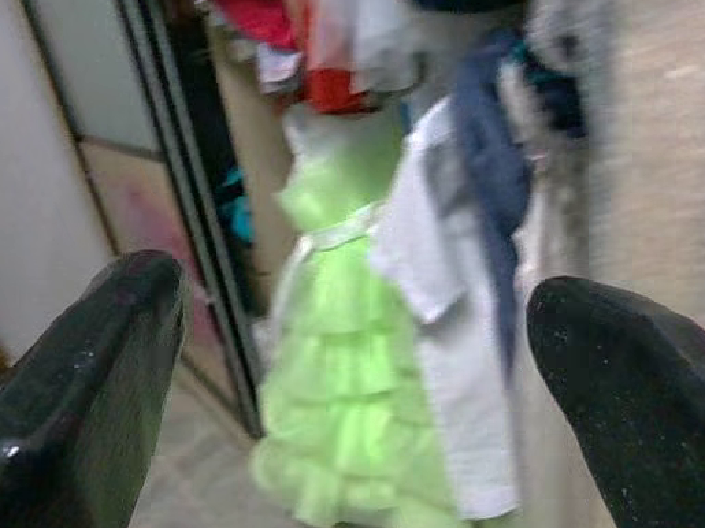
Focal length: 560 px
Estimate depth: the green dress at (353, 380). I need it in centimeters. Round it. Approximately 76 cm.
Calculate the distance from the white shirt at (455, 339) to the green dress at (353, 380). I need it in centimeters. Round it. Approximately 21 cm.
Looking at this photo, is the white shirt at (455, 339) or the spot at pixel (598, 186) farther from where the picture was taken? The white shirt at (455, 339).
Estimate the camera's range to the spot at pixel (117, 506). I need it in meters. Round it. Approximately 0.07 m.
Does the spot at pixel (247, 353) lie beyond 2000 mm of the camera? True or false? False.
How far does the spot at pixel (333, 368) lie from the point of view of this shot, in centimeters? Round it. Approximately 77 cm.
